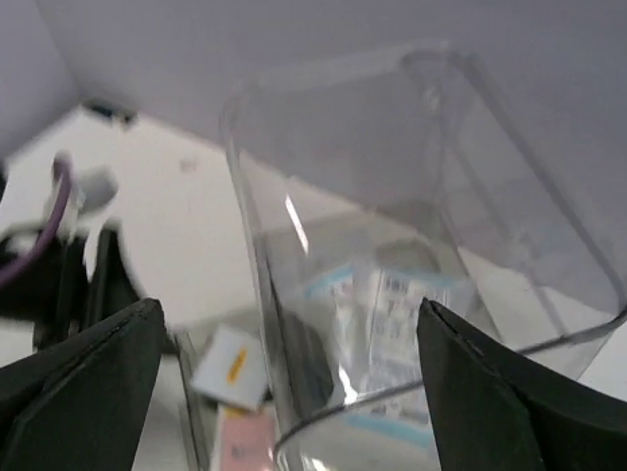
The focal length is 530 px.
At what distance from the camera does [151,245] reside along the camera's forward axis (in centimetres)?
73.1

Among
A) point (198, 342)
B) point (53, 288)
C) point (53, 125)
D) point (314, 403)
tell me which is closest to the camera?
point (53, 288)

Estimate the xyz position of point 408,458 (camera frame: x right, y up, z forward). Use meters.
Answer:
(0.065, -0.154, 0.357)

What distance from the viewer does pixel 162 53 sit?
74.3 cm

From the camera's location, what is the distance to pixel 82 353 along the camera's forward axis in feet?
0.331

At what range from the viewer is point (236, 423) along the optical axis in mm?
526

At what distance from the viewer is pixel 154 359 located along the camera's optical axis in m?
0.141

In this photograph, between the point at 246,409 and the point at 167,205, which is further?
the point at 167,205

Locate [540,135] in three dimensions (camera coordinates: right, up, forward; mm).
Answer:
(214, 94, 498)

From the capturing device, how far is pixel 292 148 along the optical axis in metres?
0.723

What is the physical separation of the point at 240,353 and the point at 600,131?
43.0 centimetres

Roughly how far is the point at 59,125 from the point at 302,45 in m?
0.562

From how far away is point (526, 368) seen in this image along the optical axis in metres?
0.096

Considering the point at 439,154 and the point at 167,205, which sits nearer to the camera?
the point at 439,154

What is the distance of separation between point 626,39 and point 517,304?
314mm

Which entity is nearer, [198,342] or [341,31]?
[341,31]

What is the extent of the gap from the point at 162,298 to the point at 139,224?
145 millimetres

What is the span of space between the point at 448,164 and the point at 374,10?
182 mm

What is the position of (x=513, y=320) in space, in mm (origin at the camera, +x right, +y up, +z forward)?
(231, -99, 604)

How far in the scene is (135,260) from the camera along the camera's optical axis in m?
0.717

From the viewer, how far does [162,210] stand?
776 mm

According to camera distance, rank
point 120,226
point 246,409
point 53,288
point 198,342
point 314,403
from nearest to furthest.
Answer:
point 53,288
point 314,403
point 246,409
point 198,342
point 120,226

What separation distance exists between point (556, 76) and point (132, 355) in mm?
447
